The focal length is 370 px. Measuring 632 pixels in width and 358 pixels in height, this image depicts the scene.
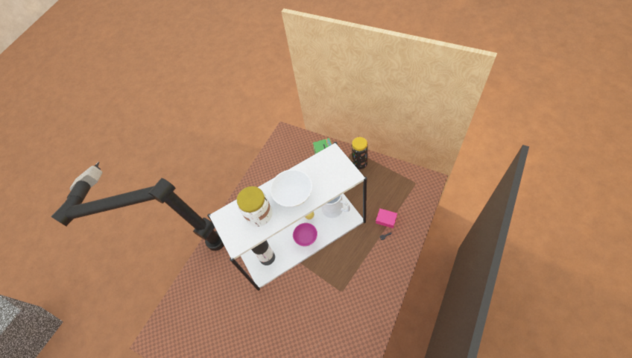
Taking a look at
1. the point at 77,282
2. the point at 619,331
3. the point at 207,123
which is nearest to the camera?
the point at 619,331

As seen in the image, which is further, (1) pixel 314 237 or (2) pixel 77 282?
(2) pixel 77 282

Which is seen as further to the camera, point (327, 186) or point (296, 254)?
point (296, 254)

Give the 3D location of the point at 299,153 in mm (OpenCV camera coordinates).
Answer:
(-70, -112, 1597)

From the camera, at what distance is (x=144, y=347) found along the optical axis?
124.4 cm

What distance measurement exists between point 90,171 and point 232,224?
61.8cm

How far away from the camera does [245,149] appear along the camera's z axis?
246.0 cm

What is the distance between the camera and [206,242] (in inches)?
54.45

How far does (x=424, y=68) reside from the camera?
4.409 ft

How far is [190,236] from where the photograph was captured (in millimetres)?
2166

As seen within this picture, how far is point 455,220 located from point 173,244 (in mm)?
1625

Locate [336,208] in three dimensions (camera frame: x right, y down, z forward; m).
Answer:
(0.075, 0.108, 1.348)

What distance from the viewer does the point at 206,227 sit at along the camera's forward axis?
1282 mm

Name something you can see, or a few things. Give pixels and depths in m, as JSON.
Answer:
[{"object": "bowl", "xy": [291, 188], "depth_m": 1.130}, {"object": "jar", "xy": [359, 153], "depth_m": 1.416}, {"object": "box", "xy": [386, 218], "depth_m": 1.366}]

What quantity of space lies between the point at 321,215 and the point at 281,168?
0.292m

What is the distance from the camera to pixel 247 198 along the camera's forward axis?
1.009 m

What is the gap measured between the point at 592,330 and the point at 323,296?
1.355m

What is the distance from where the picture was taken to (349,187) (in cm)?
111.6
